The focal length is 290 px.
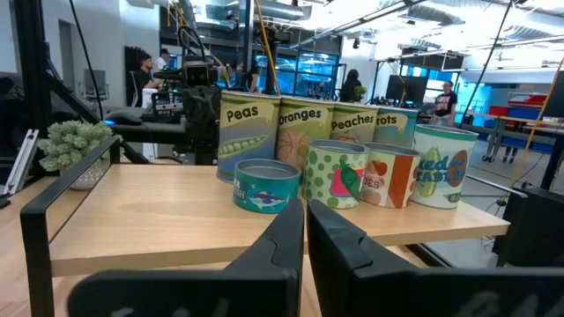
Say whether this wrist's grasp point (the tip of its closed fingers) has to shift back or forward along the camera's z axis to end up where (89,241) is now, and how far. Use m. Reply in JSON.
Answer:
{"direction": "forward", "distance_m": 0.072}

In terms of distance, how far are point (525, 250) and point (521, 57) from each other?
139.57 inches

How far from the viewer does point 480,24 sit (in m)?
4.122

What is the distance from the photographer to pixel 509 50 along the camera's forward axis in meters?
4.199

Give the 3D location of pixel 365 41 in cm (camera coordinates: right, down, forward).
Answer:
(134.5, -186.3, 446.6)

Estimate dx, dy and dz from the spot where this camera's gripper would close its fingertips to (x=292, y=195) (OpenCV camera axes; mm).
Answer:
(1, 13, 152)

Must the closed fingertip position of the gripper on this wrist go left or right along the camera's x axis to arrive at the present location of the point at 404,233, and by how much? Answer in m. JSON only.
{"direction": "right", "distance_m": 0.100}

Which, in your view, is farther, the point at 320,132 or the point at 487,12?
the point at 487,12

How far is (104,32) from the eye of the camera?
3984mm

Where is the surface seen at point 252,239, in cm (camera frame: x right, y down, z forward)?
(-2.0, 5.8, 21.1)

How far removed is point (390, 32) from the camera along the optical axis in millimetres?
4405

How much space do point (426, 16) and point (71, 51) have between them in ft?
16.739

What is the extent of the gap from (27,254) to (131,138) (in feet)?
3.182

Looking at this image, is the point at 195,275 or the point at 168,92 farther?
the point at 168,92

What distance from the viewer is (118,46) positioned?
4.077 meters

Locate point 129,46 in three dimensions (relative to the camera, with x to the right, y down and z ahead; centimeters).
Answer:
(-216.2, -165.7, 411.3)

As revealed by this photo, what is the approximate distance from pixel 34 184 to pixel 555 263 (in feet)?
8.649

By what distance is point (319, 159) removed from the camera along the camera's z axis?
279 mm

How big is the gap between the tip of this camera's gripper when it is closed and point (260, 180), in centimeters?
14.2

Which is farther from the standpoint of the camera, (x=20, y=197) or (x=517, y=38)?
(x=517, y=38)

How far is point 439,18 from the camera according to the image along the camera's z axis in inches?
162.80

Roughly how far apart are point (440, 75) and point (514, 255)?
317.4cm

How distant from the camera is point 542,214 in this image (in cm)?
189.0

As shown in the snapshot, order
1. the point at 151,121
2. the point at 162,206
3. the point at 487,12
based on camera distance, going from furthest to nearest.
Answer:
the point at 487,12, the point at 151,121, the point at 162,206

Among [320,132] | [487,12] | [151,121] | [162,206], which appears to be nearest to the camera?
[162,206]

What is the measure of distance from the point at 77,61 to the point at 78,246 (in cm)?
495.3

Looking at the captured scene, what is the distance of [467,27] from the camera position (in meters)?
4.175
